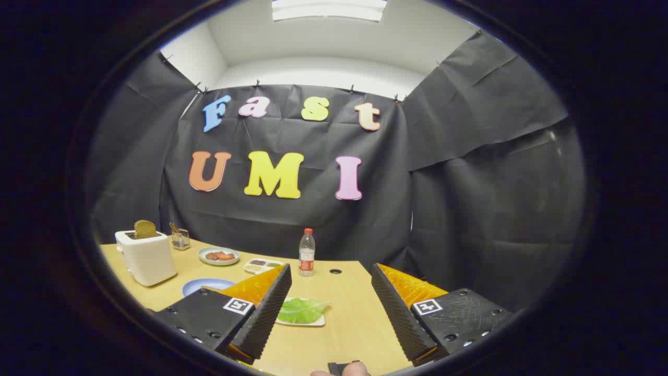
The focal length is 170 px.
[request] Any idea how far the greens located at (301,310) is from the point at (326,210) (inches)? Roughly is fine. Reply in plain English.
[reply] The distance is about 29 inches.
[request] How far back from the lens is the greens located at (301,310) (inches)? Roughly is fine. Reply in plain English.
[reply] It's about 12 inches away.
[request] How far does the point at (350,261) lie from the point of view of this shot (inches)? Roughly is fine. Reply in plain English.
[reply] About 30 inches.
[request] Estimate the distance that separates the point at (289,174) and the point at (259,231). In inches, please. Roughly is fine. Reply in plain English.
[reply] Just about 17 inches.
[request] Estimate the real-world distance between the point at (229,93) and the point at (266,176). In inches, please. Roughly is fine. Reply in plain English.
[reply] 38 inches or so.
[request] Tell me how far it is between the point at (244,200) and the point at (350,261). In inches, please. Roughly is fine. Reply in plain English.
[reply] It comes to 29 inches.
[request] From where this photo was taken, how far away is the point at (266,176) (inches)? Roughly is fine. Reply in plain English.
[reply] It's about 39 inches away.
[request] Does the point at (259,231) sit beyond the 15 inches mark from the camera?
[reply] Yep
